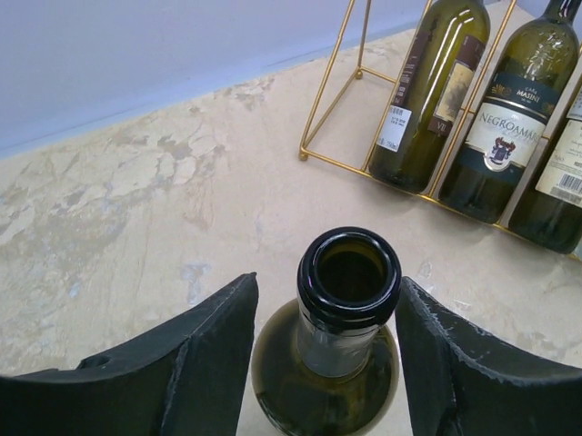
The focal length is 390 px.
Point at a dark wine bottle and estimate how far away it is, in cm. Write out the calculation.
Location: (539, 56)
Edge pixels: (486, 90), (549, 120)
Size in the image = sqrt((549 - 486)^2 + (120 - 90)^2) = 70 px
Real size ≈ 7.0 cm
Depth = focal length * real size / size in the image = 390 * 7.0 / 70 = 39.0 cm
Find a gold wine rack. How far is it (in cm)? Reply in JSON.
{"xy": [429, 193], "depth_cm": 47.9}
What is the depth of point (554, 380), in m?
0.04
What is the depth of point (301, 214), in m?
0.45
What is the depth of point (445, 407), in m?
0.08
